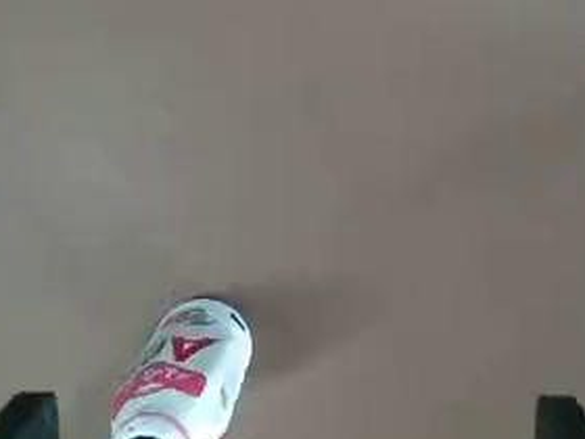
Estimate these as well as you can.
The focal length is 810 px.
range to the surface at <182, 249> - 580 mm
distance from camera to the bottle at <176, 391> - 436 mm
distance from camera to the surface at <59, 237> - 581 mm
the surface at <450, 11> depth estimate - 549 mm
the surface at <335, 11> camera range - 552 mm
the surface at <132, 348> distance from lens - 592 mm
